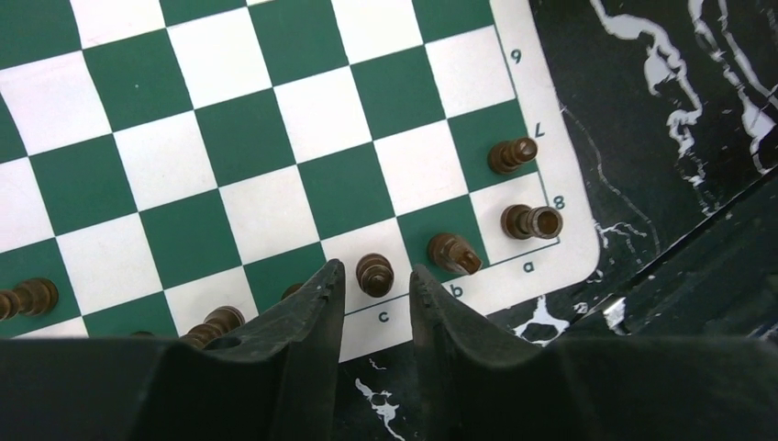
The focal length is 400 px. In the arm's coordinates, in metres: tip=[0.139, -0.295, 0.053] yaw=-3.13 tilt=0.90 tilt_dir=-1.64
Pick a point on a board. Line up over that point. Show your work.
Board: at (252, 140)
Spot straight below the gripper: (370, 266)
Offset right in the picture ~ -0.053 m
Offset up in the picture ~ 0.056 m
Picture right, in the arm's axes = (cos(yaw), sin(yaw)) = (cos(-3.13), sin(-3.13)) = (-1.000, -0.012)
Picture up, in the arm's axes = (-sin(yaw), cos(yaw)) = (0.012, -1.000)
Move = offset right * picture right + offset up * picture up = -0.053 * (-1.000, -0.012) + 0.056 * (0.012, -1.000) = (0.054, -0.055) m
Target = tip + move = (0.139, -0.295) + (0.054, -0.055) = (0.193, -0.350) m
Length of the move = sqrt(0.054**2 + (-0.055)**2) = 0.077 m
Lined up before moving (within 0.02 m)? 0.077 >= 0.02, so no
